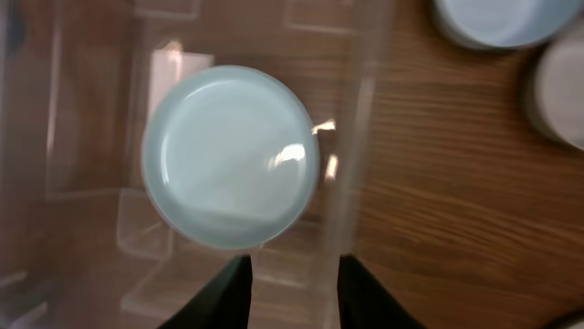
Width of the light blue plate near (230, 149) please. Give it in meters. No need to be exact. 0.19 meters.
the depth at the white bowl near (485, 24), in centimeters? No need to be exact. 29 centimeters.
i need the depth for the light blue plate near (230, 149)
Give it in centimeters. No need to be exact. 32 centimeters.
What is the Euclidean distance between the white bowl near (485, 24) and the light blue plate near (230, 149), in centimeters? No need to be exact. 29 centimeters.
